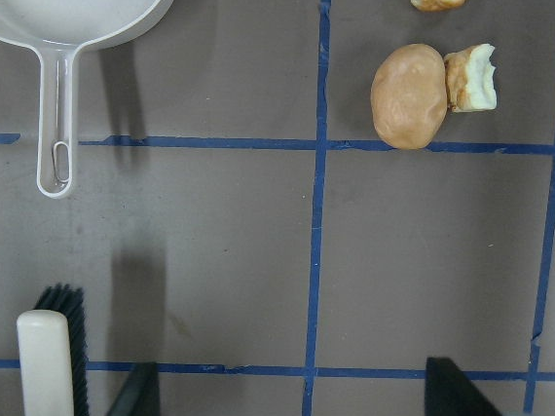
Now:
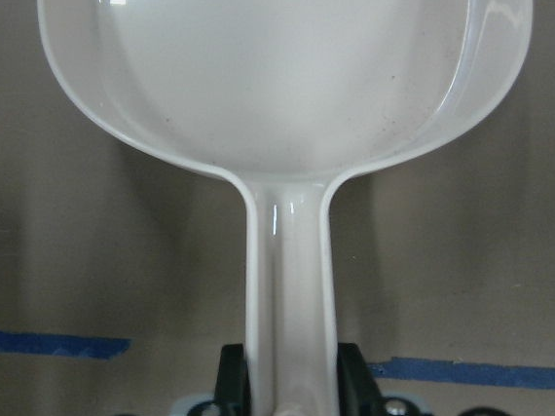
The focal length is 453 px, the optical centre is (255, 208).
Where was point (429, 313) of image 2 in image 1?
[164, 113]
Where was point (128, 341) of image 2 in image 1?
[19, 134]
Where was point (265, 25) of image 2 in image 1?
out of view
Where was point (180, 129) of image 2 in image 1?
[30, 20]
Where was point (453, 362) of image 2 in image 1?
[176, 137]
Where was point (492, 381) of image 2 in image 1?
[194, 145]
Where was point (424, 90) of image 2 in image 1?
out of view
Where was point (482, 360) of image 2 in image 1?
[190, 136]
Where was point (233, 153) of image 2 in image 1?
[60, 33]
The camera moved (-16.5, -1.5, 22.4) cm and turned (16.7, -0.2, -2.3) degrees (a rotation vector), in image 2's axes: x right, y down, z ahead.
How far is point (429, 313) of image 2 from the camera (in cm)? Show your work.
Same point in image 1: (164, 113)
Lens distortion: small
Without the rotation = (164, 113) rotated by (-16.7, 0.2, 2.3) degrees = (169, 243)
Disparity in x = 169 - 429 = -260 px
Pixels from centre = 169 - 255 = -86 px
Depth = (focal length * move right - pixels from centre * move ahead) / disparity = (453 * (-16.5) - (-86) * 22.4) / (-260) = (-7474.5 - (-1926.4)) / (-260) = -5548.1 / (-260) = 21.3 cm
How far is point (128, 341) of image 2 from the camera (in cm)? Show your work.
Same point in image 1: (19, 134)
Lens distortion: small
Without the rotation = (19, 134) rotated by (-16.7, 0.2, 2.3) degrees = (23, 258)
Disparity in x = 23 - 128 = -105 px
Pixels from centre = 23 - 255 = -232 px
Depth = (focal length * move right - pixels from centre * move ahead) / disparity = (453 * (-16.5) - (-232) * 22.4) / (-105) = (-7474.5 - (-5196.8)) / (-105) = -2277.7 / (-105) = 21.7 cm
